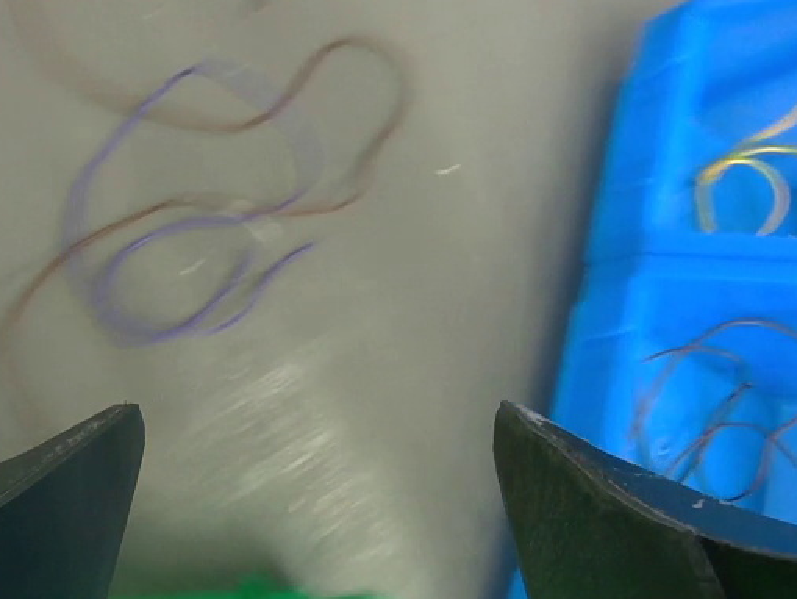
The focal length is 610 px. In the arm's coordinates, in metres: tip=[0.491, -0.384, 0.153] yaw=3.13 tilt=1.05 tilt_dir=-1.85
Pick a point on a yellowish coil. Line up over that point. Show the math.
Yellowish coil: at (746, 183)
Spot straight below the gripper: (196, 418)
Offset right in the image: about 0.378 m
Offset up in the image: about 0.158 m
Image right, in the arm's axes = (cos(yaw), sin(yaw)) = (cos(3.13), sin(3.13)) = (-1.000, 0.012)
Image up, in the arm's axes = (-sin(yaw), cos(yaw)) = (-0.012, -1.000)
Move = offset right * image right + offset up * image up = 0.378 * (-1.000, 0.012) + 0.158 * (-0.012, -1.000) = (-0.380, -0.153) m
Goal = tip + move = (0.491, -0.384) + (-0.380, -0.153) = (0.111, -0.537) m
Distance to move = sqrt((-0.380)^2 + (-0.153)^2) = 0.410 m
Already lined up (within 0.02 m)? 0.410 >= 0.02, so no
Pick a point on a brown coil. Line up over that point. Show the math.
Brown coil: at (719, 423)
Spot straight below the gripper: (196, 418)
Offset right in the image: about 0.347 m
Offset up in the image: about -0.006 m
Image right, in the arm's axes = (cos(yaw), sin(yaw)) = (cos(3.13), sin(3.13)) = (-1.000, 0.012)
Image up, in the arm's axes = (-sin(yaw), cos(yaw)) = (-0.012, -1.000)
Move = offset right * image right + offset up * image up = 0.347 * (-1.000, 0.012) + (-0.006) * (-0.012, -1.000) = (-0.347, 0.010) m
Goal = tip + move = (0.491, -0.384) + (-0.347, 0.010) = (0.144, -0.374) m
Distance to move = sqrt((-0.347)^2 + 0.010^2) = 0.347 m
Already lined up (within 0.02 m)? 0.347 >= 0.02, so no
